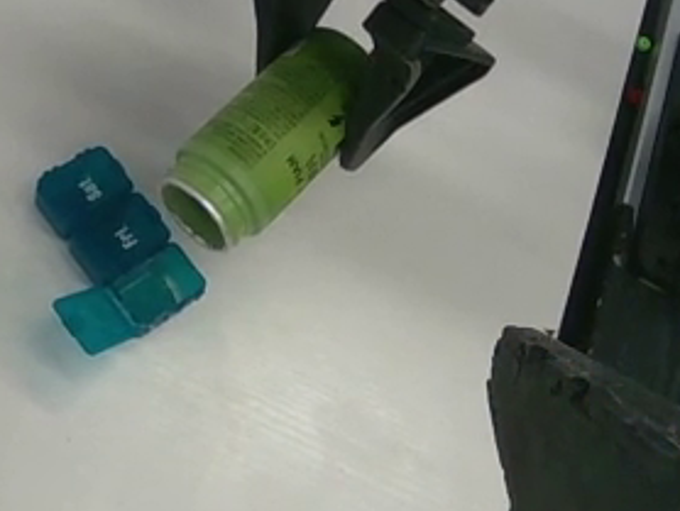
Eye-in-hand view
Query: Taking depth into account, what's the distance between point (64, 343) and point (231, 397)? Round it.
Result: 3 inches
Query: Could you estimate how far point (324, 147) is from the camera? Round it.
Result: 16 inches
Query: For this image, determine the depth of point (231, 397). Round it.
Result: 17 inches
Query: Give me the range from the camera to point (101, 482). Round it.
Result: 16 inches
